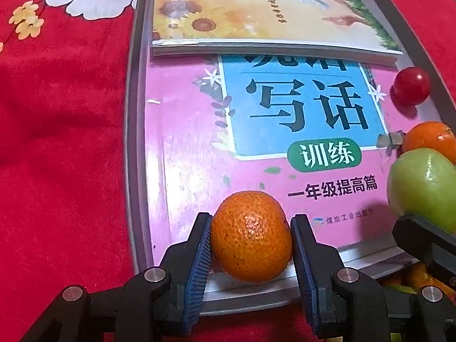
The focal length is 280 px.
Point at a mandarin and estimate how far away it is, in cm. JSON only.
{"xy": [251, 236], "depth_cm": 10.0}
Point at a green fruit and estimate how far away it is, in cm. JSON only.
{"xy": [427, 188], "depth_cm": 10.8}
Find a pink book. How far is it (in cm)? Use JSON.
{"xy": [192, 165], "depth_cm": 14.3}
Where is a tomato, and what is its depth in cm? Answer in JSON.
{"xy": [411, 85], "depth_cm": 18.9}
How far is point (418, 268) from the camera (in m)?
0.139
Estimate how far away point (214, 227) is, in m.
0.106
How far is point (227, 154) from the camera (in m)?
0.151
